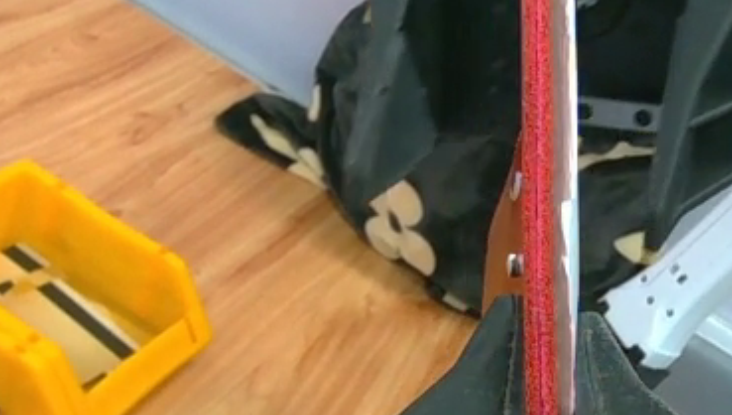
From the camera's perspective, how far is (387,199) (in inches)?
31.51

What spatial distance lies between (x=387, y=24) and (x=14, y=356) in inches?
16.01

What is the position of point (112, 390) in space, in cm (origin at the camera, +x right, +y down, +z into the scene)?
(-15.8, 11.8, 60.0)

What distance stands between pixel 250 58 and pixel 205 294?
405 mm

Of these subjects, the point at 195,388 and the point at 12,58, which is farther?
the point at 12,58

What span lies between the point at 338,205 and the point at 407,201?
103mm

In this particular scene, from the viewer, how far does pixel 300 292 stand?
0.775 m

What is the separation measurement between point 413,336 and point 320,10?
0.415m

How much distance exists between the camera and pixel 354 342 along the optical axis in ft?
2.468

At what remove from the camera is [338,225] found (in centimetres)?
85.8

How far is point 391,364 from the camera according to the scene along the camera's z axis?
2.449 ft

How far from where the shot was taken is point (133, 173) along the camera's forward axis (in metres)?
0.823

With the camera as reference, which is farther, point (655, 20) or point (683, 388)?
point (683, 388)

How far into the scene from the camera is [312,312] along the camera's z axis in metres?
0.764

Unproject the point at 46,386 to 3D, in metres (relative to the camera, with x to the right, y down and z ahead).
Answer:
(-0.184, 0.106, 0.561)

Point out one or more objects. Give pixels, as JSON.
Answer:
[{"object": "holder", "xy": [538, 179]}]

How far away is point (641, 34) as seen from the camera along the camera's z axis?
25.9 centimetres

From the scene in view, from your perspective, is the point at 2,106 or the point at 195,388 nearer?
the point at 195,388
